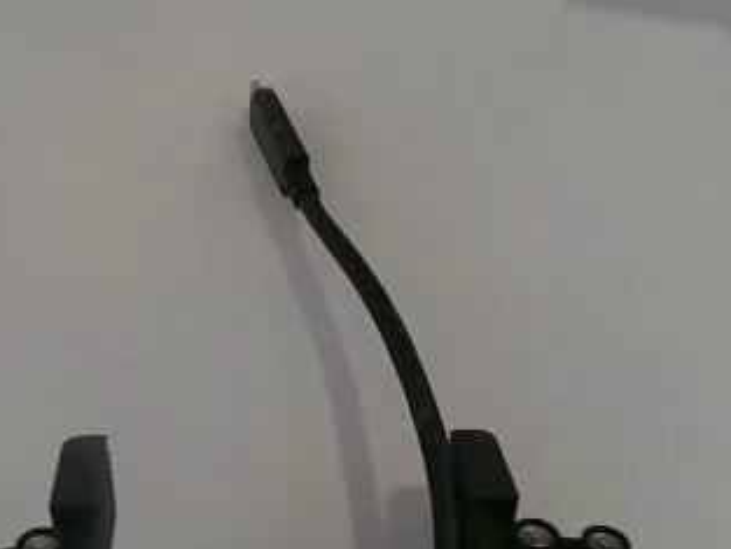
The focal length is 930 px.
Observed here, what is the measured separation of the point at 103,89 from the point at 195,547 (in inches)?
5.32

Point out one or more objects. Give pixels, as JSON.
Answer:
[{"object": "cable", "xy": [379, 309]}]

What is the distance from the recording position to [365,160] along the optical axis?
0.752 feet

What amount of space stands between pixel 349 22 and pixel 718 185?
10.3 centimetres

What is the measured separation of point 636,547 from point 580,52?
0.398ft

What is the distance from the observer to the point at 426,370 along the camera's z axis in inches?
7.77

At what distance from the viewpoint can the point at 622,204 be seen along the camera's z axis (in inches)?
8.33

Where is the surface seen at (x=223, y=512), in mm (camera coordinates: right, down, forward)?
(-30, 50, 187)

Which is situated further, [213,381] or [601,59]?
[601,59]

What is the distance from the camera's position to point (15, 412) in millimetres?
206

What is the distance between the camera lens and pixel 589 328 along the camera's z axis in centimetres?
19.7

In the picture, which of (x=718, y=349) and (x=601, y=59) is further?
(x=601, y=59)

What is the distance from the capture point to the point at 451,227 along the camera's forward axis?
0.706ft

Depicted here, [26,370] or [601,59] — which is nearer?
[26,370]

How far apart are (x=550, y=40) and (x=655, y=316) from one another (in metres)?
0.080

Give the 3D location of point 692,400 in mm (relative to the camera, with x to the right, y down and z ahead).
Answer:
(63, 25, 186)

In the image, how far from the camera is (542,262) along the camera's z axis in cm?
20.7

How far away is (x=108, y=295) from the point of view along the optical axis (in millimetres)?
220
